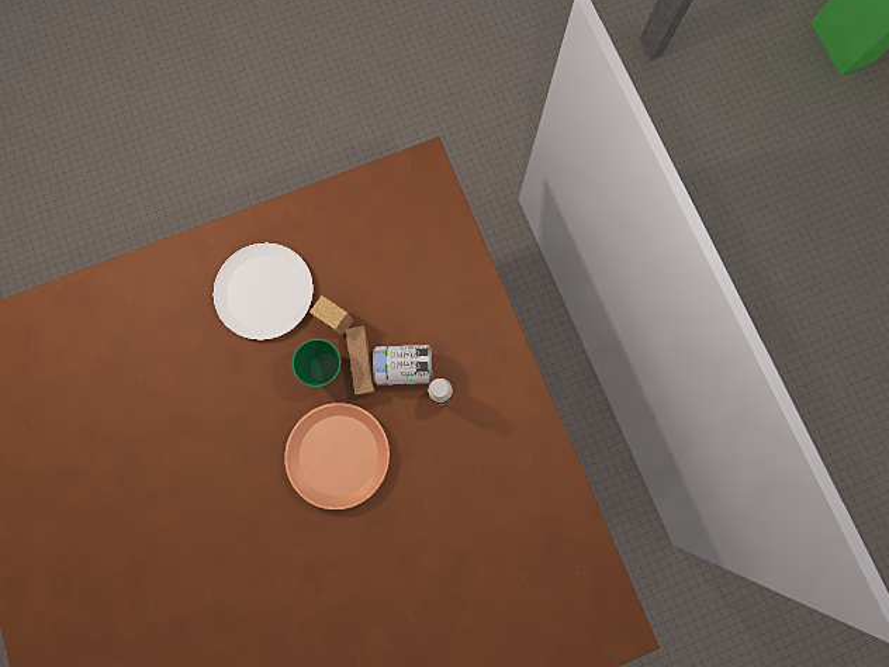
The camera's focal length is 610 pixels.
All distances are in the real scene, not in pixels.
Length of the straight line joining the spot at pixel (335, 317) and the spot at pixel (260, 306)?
about 0.185 m
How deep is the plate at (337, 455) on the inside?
about 0.016 m
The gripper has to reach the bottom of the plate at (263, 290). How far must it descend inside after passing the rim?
about 0.011 m
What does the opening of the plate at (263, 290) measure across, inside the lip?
about 0.198 m
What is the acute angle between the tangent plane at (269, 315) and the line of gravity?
about 90°
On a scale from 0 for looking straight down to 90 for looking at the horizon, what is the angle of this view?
about 10°
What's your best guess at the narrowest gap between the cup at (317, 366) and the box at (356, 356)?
about 0.017 m
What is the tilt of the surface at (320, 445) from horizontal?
about 0°
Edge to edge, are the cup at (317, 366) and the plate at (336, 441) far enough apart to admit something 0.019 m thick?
yes
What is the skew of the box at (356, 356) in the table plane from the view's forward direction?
about 7°
